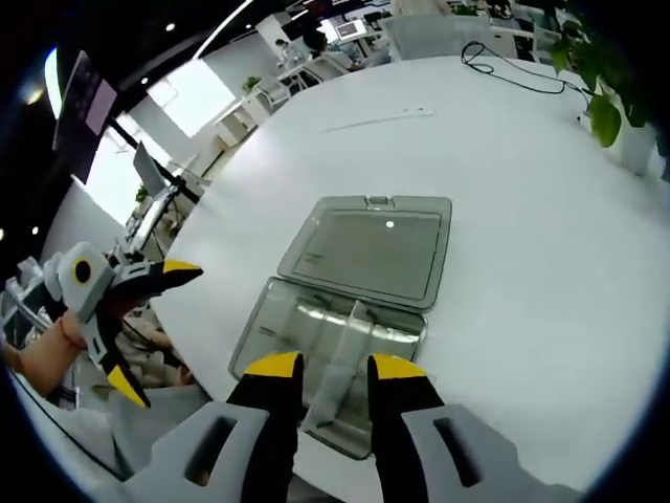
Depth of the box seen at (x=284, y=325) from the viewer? I'd say 237 mm.
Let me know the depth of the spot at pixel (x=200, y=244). It's about 467 mm away.
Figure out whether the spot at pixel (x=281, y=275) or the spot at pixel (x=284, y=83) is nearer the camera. Going with the spot at pixel (x=281, y=275).
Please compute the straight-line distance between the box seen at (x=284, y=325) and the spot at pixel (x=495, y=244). ~239 mm
